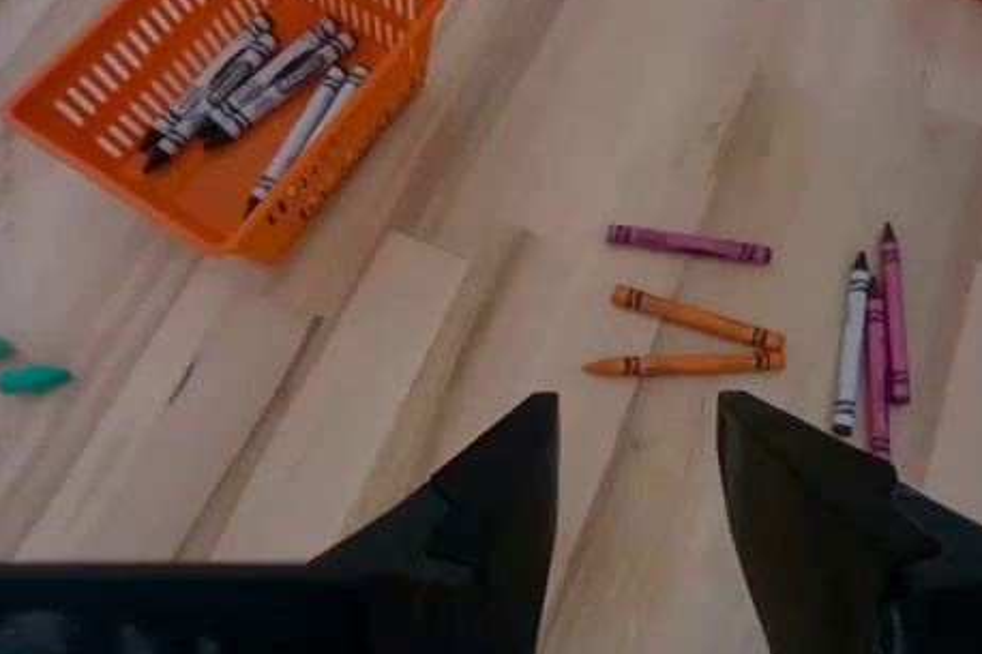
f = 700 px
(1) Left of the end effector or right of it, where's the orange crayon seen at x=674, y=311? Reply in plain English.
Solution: To center on the orange crayon seen at x=674, y=311, the arm must translate right.
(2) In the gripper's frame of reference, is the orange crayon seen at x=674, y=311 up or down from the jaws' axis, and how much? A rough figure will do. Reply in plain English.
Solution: For the arm to point straight at the orange crayon seen at x=674, y=311, its up/down shift in gripper coordinates is 56 mm down.
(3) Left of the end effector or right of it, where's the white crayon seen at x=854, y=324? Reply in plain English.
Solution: To center on the white crayon seen at x=854, y=324, the arm must translate right.
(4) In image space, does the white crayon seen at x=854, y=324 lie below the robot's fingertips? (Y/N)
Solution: N.
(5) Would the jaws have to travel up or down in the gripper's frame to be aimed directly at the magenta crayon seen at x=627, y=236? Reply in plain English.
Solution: To aim directly at the magenta crayon seen at x=627, y=236, the end effector must shift, in its own frame, down.
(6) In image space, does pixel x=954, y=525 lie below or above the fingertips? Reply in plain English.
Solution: Pixel x=954, y=525 appears below the fingertips in the picture.
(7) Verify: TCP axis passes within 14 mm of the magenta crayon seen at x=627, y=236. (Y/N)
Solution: N
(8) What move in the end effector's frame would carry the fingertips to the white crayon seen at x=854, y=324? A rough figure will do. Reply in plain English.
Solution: In the end effector's own frame, reaching the white crayon seen at x=854, y=324 takes a move of 116 mm right, 64 mm down and 210 mm forward.
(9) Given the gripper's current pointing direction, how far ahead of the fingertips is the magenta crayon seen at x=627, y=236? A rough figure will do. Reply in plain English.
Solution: The approach depth from the fingertips to the magenta crayon seen at x=627, y=236 is about 228 mm.
